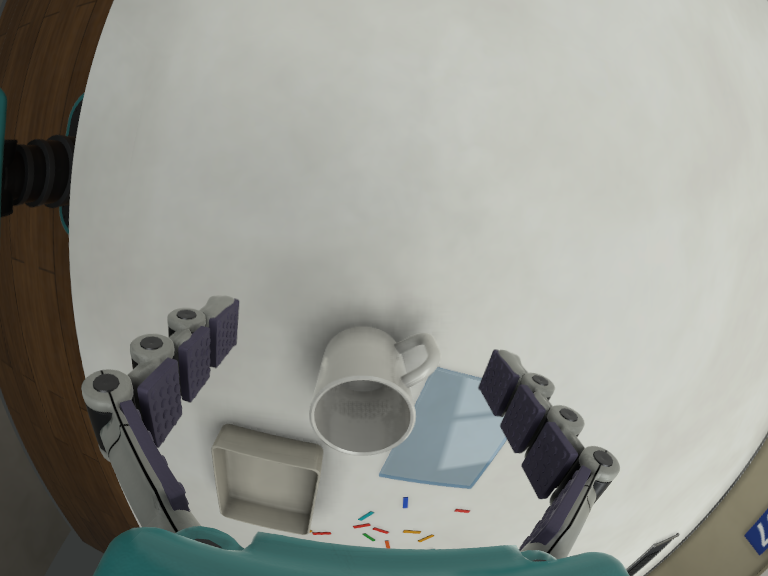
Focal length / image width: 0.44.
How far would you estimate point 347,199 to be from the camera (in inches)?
11.43

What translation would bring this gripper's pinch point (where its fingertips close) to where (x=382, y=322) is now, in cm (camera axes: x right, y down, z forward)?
(0.7, 0.7, 18.1)

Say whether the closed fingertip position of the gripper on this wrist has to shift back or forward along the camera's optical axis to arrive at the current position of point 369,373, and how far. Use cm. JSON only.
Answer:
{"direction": "forward", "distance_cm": 9.4}

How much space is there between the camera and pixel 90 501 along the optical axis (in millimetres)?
1483

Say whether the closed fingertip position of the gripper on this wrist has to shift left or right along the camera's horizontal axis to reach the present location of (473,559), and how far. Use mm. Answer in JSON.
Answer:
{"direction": "right", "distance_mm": 22}

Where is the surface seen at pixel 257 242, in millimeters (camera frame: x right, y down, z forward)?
(-118, -42, 298)

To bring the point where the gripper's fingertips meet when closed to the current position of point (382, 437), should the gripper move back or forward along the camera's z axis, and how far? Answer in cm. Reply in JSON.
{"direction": "forward", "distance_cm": 12.8}

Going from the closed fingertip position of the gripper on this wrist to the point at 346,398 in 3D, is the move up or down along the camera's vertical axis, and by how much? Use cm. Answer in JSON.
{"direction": "down", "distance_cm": 8.5}

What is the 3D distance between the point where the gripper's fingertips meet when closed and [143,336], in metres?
0.091

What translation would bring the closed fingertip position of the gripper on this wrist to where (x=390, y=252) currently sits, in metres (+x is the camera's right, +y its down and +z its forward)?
(0.014, -0.059, 0.160)

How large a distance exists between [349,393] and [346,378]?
11.0cm

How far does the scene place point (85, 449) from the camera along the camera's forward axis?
129.7 cm

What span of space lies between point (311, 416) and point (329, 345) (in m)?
0.084

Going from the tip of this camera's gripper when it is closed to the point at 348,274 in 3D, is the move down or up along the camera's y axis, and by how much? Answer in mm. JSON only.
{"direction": "up", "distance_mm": 39}

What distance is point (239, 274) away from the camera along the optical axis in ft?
1.003

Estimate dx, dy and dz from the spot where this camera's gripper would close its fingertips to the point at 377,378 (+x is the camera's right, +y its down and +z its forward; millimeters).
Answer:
(3, 39, 91)

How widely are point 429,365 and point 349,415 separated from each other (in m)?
0.105

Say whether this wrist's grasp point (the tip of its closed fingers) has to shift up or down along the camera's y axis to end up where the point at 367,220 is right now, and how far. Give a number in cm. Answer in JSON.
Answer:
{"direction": "up", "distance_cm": 8.7}

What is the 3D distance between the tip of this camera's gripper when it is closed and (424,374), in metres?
0.119

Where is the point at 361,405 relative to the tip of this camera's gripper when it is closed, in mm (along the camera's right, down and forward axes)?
(-14, 91, 176)
